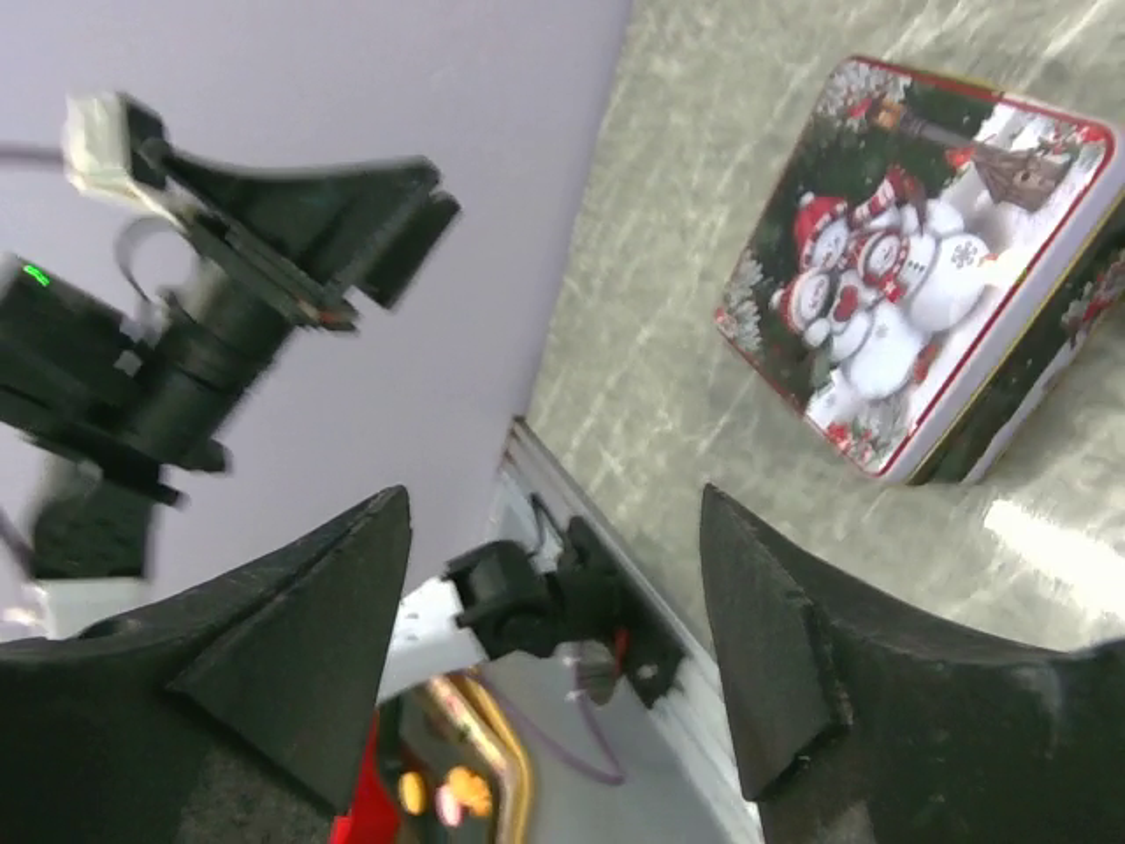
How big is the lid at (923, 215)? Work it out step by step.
Real size ~ 16.7 cm
Edge pixels: (819, 430), (986, 88)
Apparent size = sqrt((986 - 819)**2 + (430 - 88)**2) = 381 px
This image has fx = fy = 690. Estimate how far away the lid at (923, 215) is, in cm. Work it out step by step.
Depth = focal length * real size / apparent size = 690 * 16.7 / 381 = 30.2 cm
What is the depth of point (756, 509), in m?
0.484
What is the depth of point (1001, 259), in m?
0.278
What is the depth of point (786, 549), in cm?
10.6
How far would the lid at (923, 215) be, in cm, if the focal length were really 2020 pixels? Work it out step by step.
Depth = focal length * real size / apparent size = 2020 * 16.7 / 381 = 88.5 cm
